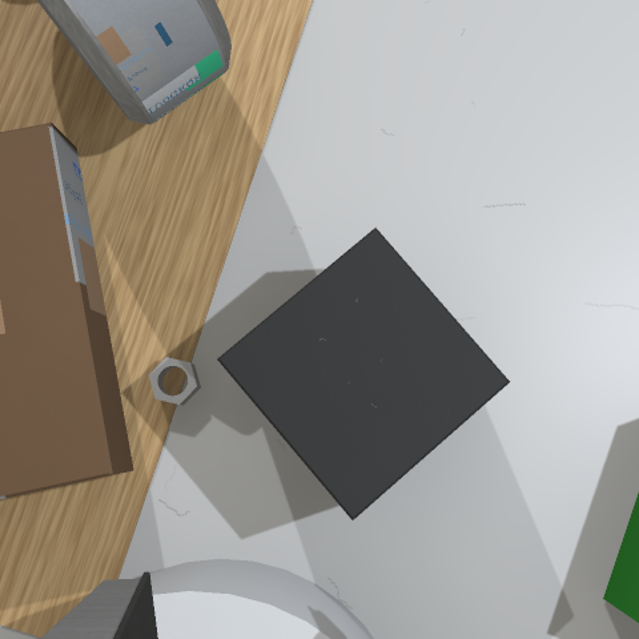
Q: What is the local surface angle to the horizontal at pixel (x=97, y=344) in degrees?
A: 90 degrees.
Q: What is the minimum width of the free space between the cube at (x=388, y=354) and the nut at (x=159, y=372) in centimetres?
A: 1.3 cm.
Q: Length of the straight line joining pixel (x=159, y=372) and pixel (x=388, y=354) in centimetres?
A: 8.0 cm.
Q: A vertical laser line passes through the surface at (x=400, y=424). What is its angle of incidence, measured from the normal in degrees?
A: 0 degrees.
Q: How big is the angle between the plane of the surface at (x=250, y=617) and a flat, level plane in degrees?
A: 0 degrees.
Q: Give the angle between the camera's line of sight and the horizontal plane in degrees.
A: 82 degrees.
